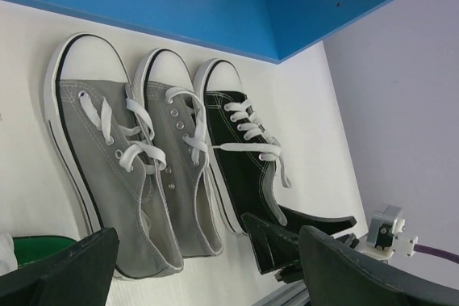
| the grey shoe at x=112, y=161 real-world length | 23.7 centimeters |
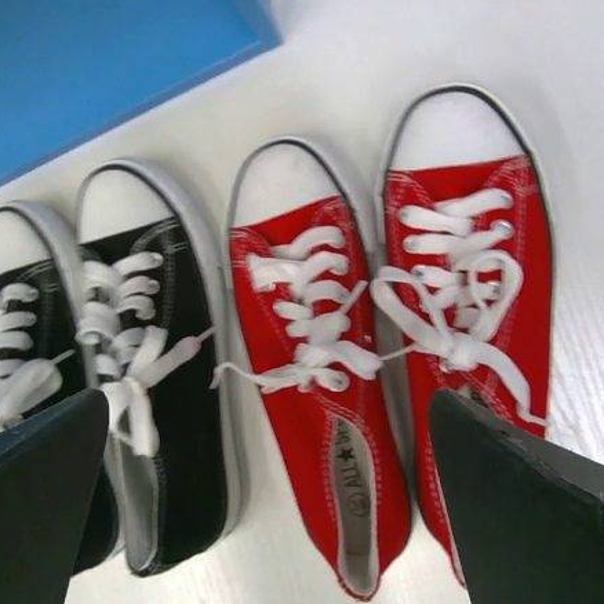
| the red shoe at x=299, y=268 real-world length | 23.4 centimeters |
